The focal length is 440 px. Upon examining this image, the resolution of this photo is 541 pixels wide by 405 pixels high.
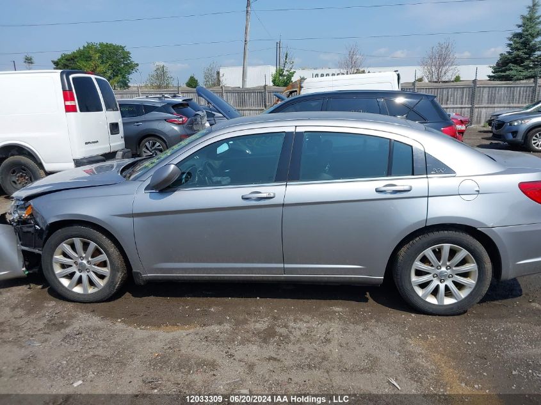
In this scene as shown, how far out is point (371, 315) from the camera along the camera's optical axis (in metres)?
3.77

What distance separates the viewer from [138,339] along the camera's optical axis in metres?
3.46

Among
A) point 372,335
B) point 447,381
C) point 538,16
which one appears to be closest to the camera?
point 447,381

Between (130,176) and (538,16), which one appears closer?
(130,176)

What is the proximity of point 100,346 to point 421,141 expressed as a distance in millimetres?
3018

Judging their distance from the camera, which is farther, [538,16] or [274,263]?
[538,16]

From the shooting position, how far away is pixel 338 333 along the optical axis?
3.50 meters

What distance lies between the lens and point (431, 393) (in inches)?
110

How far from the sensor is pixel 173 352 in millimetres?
3283

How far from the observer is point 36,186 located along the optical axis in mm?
4199

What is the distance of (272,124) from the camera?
3805 millimetres

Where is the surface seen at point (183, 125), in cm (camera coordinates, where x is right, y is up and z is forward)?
(-210, 186, 1055)

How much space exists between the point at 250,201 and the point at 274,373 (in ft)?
4.38

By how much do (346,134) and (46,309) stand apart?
10.1 ft

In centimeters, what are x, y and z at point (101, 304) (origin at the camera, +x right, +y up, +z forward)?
(-155, -94, 402)

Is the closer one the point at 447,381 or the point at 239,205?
the point at 447,381

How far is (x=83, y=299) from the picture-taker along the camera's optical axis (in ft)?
13.1

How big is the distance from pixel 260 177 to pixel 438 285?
1733mm

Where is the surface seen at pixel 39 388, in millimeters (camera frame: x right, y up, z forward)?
(-1531, -1234, 2906)

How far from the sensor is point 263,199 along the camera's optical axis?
11.8 ft

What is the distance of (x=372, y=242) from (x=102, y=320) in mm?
2376

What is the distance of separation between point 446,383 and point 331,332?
3.05ft

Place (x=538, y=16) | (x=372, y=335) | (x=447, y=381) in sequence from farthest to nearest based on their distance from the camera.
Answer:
1. (x=538, y=16)
2. (x=372, y=335)
3. (x=447, y=381)
